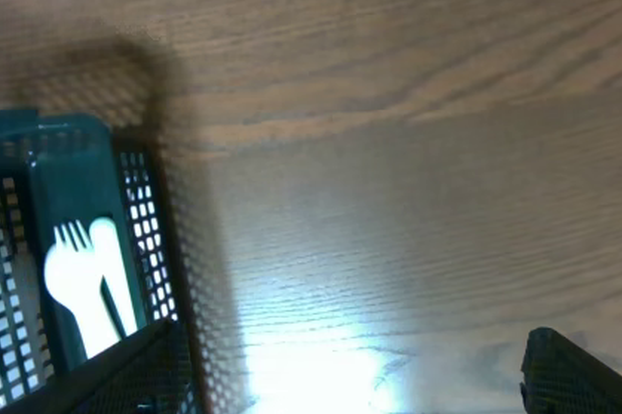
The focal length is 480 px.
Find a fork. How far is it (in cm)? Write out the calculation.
Location: (70, 269)
Opposite edges: (55, 298), (101, 282)
Apparent size = √((101 - 55)² + (298 - 282)²) = 49 px
Physical size ≈ 3.9 cm
Depth = focal length · physical size / apparent size = 480 · 3.9 / 49 = 38.2 cm
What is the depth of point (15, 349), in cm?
33.9
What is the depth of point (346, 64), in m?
0.364
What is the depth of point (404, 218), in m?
0.369
